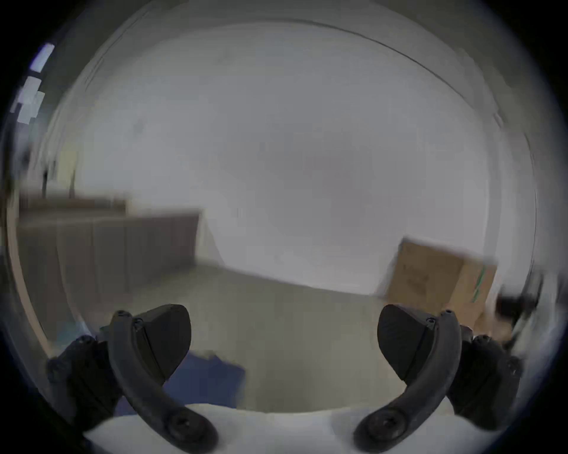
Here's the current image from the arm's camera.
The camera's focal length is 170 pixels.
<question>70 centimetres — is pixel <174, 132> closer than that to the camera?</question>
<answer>No</answer>
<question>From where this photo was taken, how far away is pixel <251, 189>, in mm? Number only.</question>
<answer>1103</answer>
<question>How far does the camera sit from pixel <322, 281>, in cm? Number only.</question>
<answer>113.6</answer>
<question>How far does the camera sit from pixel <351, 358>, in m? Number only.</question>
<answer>0.447</answer>
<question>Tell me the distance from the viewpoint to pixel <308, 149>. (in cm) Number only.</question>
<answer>106.1</answer>
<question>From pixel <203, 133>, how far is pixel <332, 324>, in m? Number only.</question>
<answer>1.504</answer>
